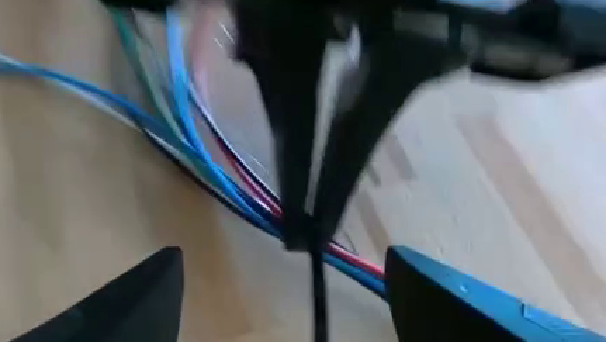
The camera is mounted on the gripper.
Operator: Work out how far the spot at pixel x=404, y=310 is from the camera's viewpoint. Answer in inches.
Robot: 3.8 in
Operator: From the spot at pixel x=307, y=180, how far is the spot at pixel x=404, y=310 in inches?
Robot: 2.5 in
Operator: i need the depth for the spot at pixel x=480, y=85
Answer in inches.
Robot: 11.7 in
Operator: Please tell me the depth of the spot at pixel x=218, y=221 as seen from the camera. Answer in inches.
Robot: 6.9 in
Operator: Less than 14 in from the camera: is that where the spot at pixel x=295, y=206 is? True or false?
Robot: true
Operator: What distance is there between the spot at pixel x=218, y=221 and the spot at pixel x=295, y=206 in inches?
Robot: 1.5 in
